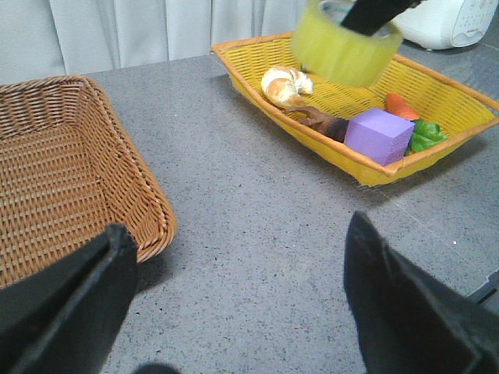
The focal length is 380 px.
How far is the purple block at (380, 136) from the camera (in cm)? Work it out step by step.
Physical size ≈ 8.1 cm
Opposite edges: (348, 124), (406, 147)
Size in pixels = √((406 − 348)² + (147 − 124)²) = 62 px
Distance from the camera = focal length × physical size / size in pixels = 380 × 8.1 / 62 = 49.6 cm
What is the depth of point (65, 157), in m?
0.474
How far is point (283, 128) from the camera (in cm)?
54.7
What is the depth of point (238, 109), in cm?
62.8
